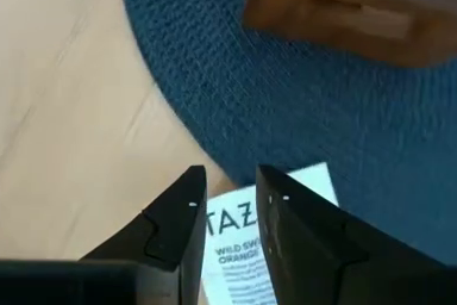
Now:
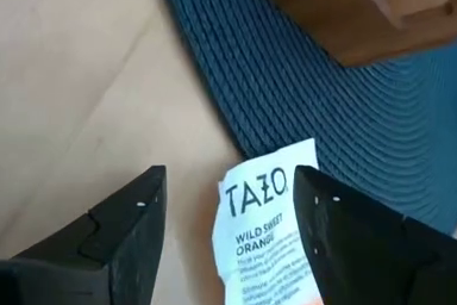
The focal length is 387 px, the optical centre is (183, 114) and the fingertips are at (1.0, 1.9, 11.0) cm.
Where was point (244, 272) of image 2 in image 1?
[227, 276]
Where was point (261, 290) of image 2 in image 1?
[243, 291]
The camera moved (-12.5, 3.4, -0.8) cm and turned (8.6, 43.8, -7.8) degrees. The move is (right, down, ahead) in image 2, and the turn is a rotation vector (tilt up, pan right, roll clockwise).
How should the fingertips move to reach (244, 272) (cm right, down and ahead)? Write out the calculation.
Same point in image 1: (227, 276)
Lens distortion: small
With the camera's turn undone = (227, 276) rotated by (-8.6, -43.8, 7.8) degrees = (-167, 395)
Parallax in x = -167 - 244 = -411 px
Pixels from centre = -167 - 183 = -350 px
Depth = (focal length * move right - pixels from centre * move ahead) / parallax = (387 * (-12.5) - (-350) * (-0.8)) / (-411) = (-4837.5 - 280) / (-411) = -5117.5 / (-411) = 12.5 cm
Right of the camera = (x - centre x) * depth / focal length = (244 - 183) * 12.5 / 387 = 2.0 cm
Down from the camera = (y - centre y) * depth / focal length = (272 - 114) * 12.5 / 387 = 5.1 cm
Offset = (right, down, depth) - fingertips = (2.0, 5.1, 12.5) - (1.0, 1.9, 11.0) = (1.0, 3.2, 1.5) cm
Would closing now pinch that exact spot? no
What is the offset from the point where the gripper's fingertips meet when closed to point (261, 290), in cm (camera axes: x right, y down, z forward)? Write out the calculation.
Same point in image 1: (243, 291)
Lens distortion: small
With the camera's turn undone = (243, 291) rotated by (-8.6, -43.8, 7.8) degrees = (-143, 411)
Parallax in x = -143 - 261 = -404 px
Pixels from centre = -143 - 183 = -326 px
Depth = (focal length * move right - pixels from centre * move ahead) / parallax = (387 * (-12.5) - (-326) * (-0.8)) / (-404) = (-4837.5 - 260.8) / (-404) = -5098.3 / (-404) = 12.6 cm
Right of the camera = (x - centre x) * depth / focal length = (261 - 183) * 12.6 / 387 = 2.5 cm
Down from the camera = (y - centre y) * depth / focal length = (290 - 114) * 12.6 / 387 = 5.7 cm
Offset = (right, down, depth) - fingertips = (2.5, 5.7, 12.6) - (1.0, 1.9, 11.0) = (1.5, 3.8, 1.6) cm
Would closing now pinch that exact spot? no
